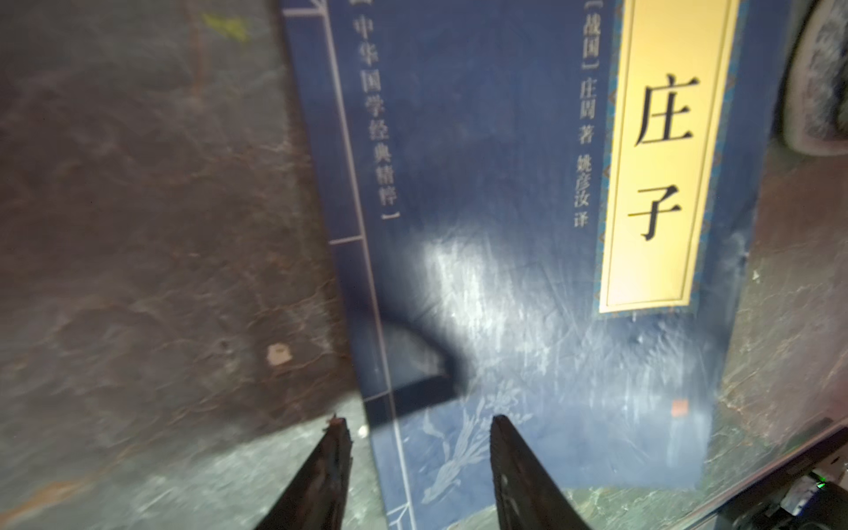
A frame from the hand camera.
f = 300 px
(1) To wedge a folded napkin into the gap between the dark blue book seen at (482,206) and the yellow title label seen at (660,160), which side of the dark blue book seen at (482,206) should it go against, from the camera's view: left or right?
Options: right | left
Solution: right
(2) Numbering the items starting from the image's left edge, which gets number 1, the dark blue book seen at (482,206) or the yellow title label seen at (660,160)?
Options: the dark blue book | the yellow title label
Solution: the dark blue book
